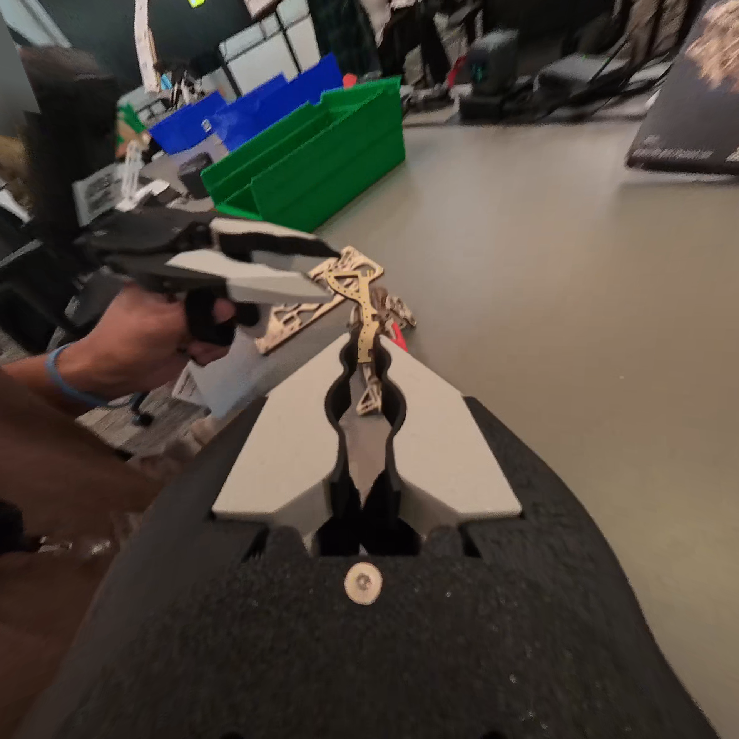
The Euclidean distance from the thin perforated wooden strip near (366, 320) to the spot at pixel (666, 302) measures 22.9cm.
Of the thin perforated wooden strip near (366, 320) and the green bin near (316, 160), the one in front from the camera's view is the thin perforated wooden strip.
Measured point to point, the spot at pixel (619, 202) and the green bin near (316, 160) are 36.2cm apart.
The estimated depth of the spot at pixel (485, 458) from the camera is 7.5cm.
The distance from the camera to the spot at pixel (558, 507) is 6.5cm.
